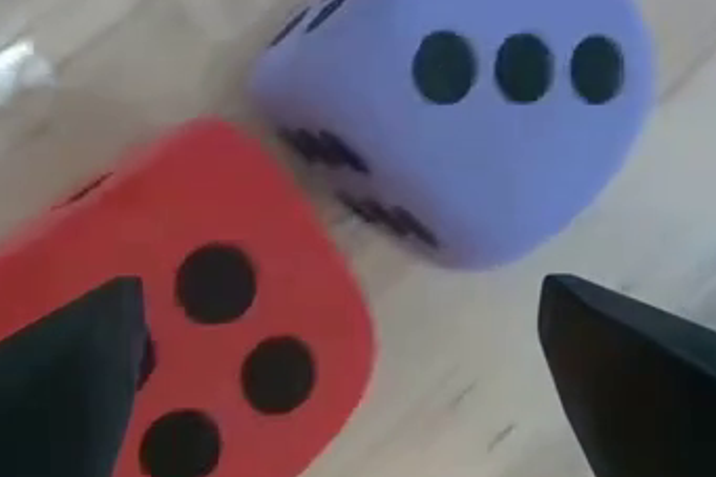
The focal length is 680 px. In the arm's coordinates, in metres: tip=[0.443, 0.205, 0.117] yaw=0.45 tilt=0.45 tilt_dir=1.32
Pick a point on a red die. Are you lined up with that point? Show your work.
Red die: pixel (194, 219)
Where the gripper would land: (284, 274)
Offset right in the image ≈ -0.019 m
Offset up in the image ≈ 0.013 m
Image right, in the arm's axes = (cos(yaw), sin(yaw)) = (cos(0.45), sin(0.45)) = (0.900, 0.435)
Image up, in the arm's axes = (-sin(yaw), cos(yaw)) = (-0.435, 0.900)
Move = offset right * image right + offset up * image up = -0.019 * (0.900, 0.435) + 0.013 * (-0.435, 0.900) = (-0.023, 0.003) m
Goal = tip + move = (0.443, 0.205) + (-0.023, 0.003) = (0.420, 0.208) m
Length of the move = sqrt((-0.023)^2 + 0.003^2) = 0.023 m
Lined up (within 0.02 m)? 0.023 >= 0.02, so no
